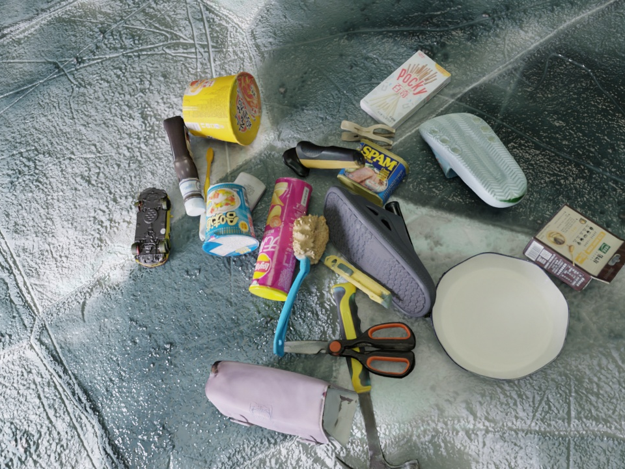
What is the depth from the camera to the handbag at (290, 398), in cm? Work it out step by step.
Edges: (205, 383), (353, 421)
Actual size parallel to the image plane ~ 23.0 cm
Size in pixels = sqrt((353 - 205)**2 + (421 - 383)**2) = 153 px
Focal length ~ 600 px
Distance = focal length * actual size / size in pixels = 600 * 23.0 / 153 = 90.2 cm
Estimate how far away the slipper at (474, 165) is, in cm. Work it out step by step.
Edges: (442, 115), (508, 207)
Actual size parallel to the image plane ~ 19.6 cm
Size in pixels = sqrt((508 - 442)**2 + (207 - 115)**2) = 113 px
Distance = focal length * actual size / size in pixels = 600 * 19.6 / 113 = 104.1 cm
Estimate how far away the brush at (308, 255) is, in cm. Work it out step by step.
Edges: (306, 215), (282, 356)
Actual size parallel to the image plane ~ 23.9 cm
Size in pixels = sqrt((306 - 282)**2 + (356 - 215)**2) = 143 px
Distance = focal length * actual size / size in pixels = 600 * 23.9 / 143 = 100.3 cm
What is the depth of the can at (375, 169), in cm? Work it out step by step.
Edges: (360, 140), (408, 173)
Actual size parallel to the image plane ~ 10.4 cm
Size in pixels = sqrt((408 - 360)**2 + (173 - 140)**2) = 58 px
Distance = focal length * actual size / size in pixels = 600 * 10.4 / 58 = 107.6 cm
